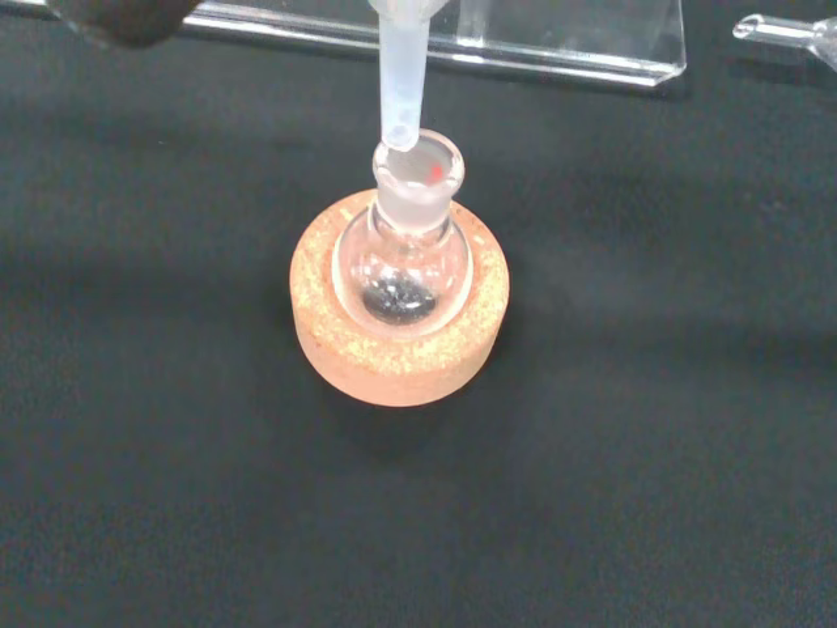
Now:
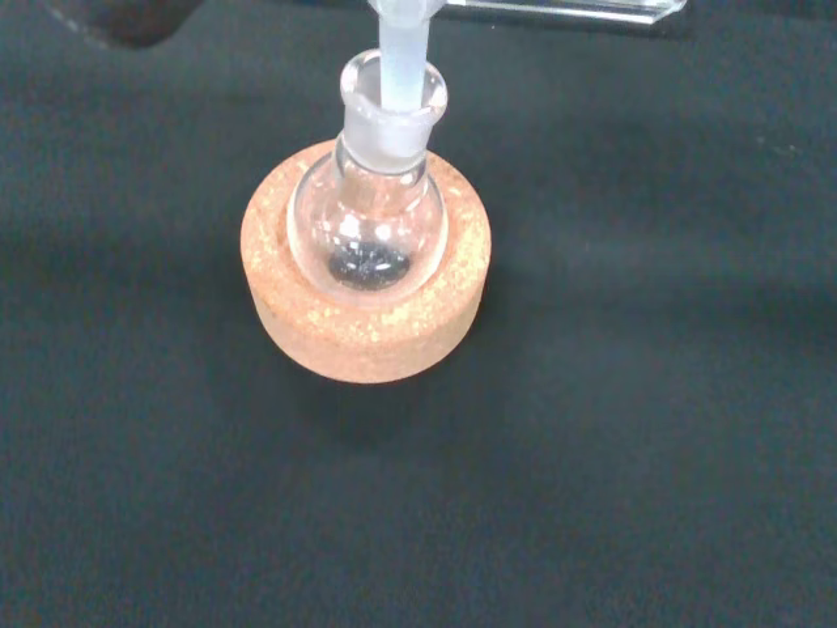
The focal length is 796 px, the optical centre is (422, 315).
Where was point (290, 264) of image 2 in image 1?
[333, 301]
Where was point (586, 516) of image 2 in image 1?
[586, 530]
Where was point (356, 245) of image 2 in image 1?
[392, 288]
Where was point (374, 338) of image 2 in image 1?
[407, 368]
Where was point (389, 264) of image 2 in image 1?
[419, 303]
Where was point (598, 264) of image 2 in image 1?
[601, 305]
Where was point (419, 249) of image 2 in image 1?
[446, 289]
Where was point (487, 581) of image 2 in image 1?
[498, 585]
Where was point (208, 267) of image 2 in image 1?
[254, 297]
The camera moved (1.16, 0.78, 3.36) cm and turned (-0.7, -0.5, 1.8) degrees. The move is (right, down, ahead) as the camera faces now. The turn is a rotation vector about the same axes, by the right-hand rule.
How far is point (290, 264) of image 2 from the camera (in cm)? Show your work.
Same point in image 1: (333, 301)
Lens distortion: small
Corrected for the turn = (333, 301) rotated by (0.7, 0.5, -1.8) degrees = (339, 294)
Parallax in x = 339 - 290 = 49 px
Pixels from centre = 339 - 422 = -83 px
Depth = (focal length × move right - pixels from centre × move ahead) / parallax = (796 × 1.16 - (-83) × 3.36) / 49 = (923.36 - (-278.88)) / 49 = 1202.24 / 49 = 24.5 cm
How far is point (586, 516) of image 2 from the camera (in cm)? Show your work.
Same point in image 1: (586, 530)
Lens distortion: small
Corrected for the turn = (586, 530) rotated by (0.7, 0.5, -1.8) degrees = (599, 515)
Parallax in x = 599 - 586 = 13 px
Pixels from centre = 599 - 422 = 177 px
Depth = (focal length × move right - pixels from centre × move ahead) / parallax = (796 × 1.16 - 177 × 3.36) / 13 = (923.36 - 594.72) / 13 = 328.64 / 13 = 25.3 cm
